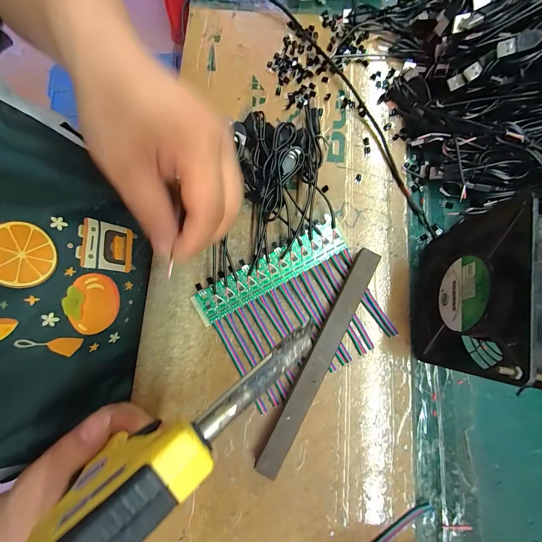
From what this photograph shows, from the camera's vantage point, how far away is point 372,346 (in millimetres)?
265

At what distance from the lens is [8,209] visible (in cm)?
18.3

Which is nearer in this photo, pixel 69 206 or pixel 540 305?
pixel 540 305

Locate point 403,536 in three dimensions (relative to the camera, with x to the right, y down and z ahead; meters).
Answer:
(0.112, 0.224, 0.237)

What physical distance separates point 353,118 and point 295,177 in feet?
0.33

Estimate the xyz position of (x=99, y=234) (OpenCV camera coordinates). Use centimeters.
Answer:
(-14.9, -3.2, 24.3)

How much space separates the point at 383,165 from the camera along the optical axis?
30.3 centimetres

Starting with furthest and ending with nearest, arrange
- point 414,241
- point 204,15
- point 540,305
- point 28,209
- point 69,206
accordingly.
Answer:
point 204,15
point 414,241
point 69,206
point 28,209
point 540,305

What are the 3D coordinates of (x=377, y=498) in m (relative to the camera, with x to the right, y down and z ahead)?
(0.092, 0.197, 0.242)

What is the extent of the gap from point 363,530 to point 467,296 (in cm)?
21.6

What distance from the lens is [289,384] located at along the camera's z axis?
263 mm

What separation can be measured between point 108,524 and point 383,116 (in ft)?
1.30

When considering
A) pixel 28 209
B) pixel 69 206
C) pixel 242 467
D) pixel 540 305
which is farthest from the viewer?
pixel 242 467

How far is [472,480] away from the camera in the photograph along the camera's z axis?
0.25 m

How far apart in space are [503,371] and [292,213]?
0.693 ft

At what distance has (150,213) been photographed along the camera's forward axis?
0.17 metres

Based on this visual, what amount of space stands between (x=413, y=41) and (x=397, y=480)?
1.509 feet

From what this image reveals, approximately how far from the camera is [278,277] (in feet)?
0.91

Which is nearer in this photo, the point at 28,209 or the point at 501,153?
the point at 28,209

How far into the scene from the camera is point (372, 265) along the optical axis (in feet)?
0.87

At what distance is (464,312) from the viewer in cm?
21.2

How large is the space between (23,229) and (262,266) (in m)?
0.18
